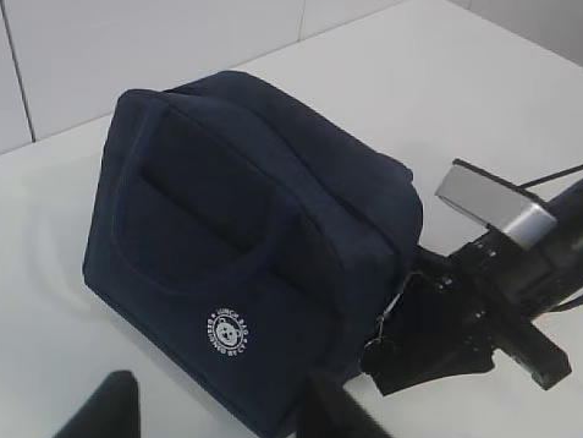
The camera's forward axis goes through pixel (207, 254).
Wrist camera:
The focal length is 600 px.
In the camera's frame, with x forward, y right, z up, what is the (x, y, z) position of the small round white logo in millimeters?
=> (416, 14, -54)
